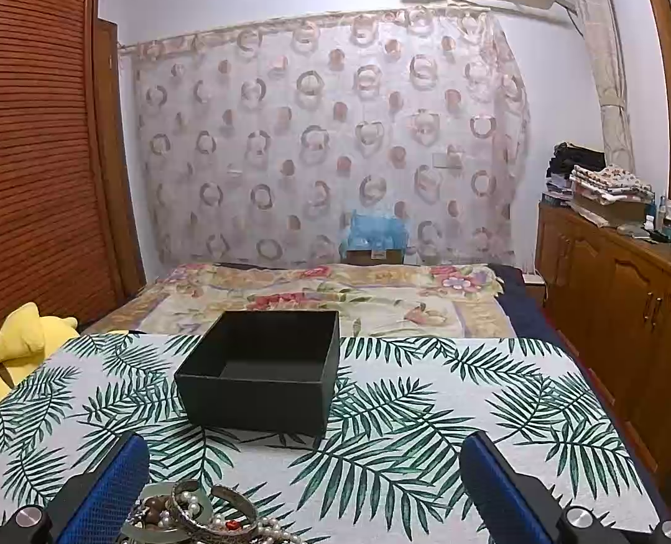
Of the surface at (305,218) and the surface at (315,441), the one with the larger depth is the surface at (305,218).
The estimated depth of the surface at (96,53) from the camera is 112 centimeters.
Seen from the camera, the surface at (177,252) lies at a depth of 235 centimeters.
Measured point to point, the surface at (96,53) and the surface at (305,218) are 146 centimeters apart.
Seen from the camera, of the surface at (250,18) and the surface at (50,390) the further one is the surface at (250,18).
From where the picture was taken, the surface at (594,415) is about 28 centimeters away.
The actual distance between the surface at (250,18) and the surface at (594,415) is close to 241 centimeters.
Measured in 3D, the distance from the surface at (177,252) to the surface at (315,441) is 231 centimeters.
